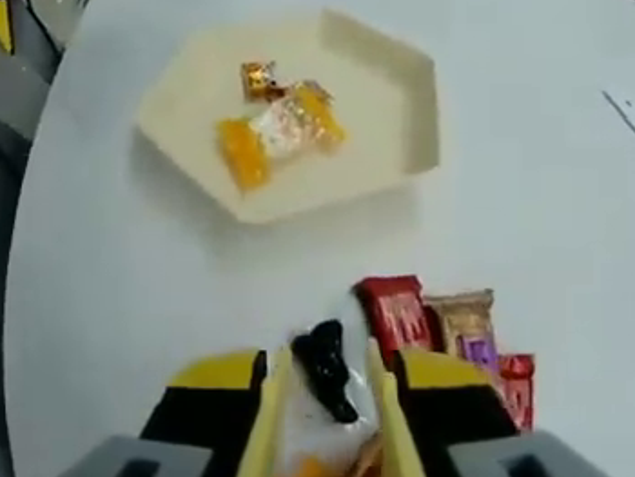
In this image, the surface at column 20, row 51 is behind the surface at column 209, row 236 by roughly 5.9 cm.
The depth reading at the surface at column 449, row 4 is 38.8 cm.
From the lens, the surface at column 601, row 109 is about 30.8 cm away.
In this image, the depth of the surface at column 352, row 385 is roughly 18.2 cm.
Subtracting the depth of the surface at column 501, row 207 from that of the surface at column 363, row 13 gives 11.9 cm.
